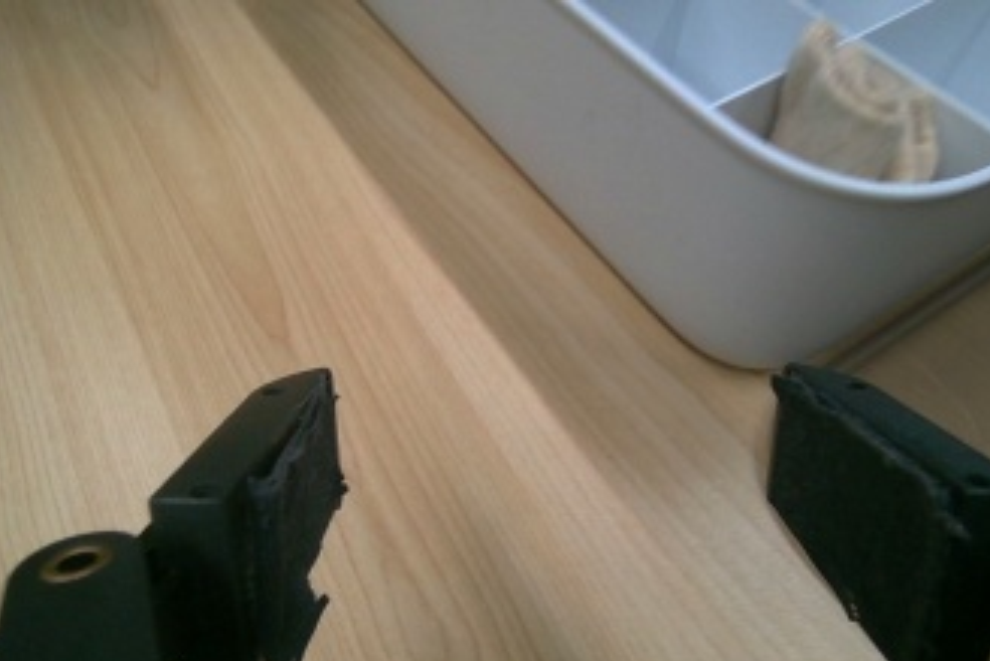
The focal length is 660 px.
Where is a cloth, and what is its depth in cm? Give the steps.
Position in the image: (852, 107)
Edge pixels: (785, 76), (940, 143)
Apparent size = sqrt((940 - 785)^2 + (143 - 76)^2) = 169 px
True size ≈ 4.4 cm
Depth = focal length * true size / apparent size = 660 * 4.4 / 169 = 17.2 cm
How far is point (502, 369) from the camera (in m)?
0.196
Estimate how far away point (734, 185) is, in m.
0.137
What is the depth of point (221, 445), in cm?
7.4
